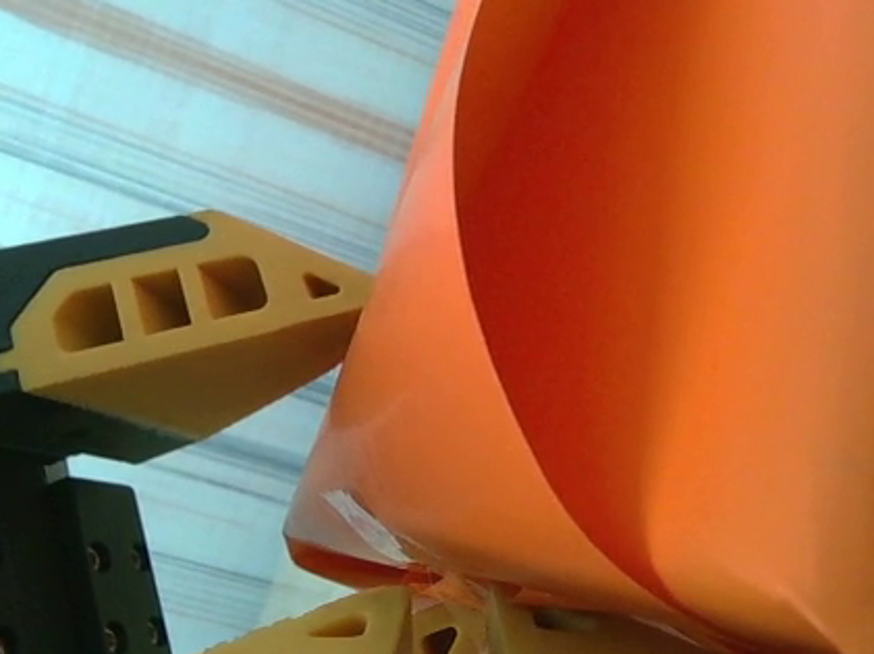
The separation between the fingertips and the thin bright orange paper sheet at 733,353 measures 2.4 in.
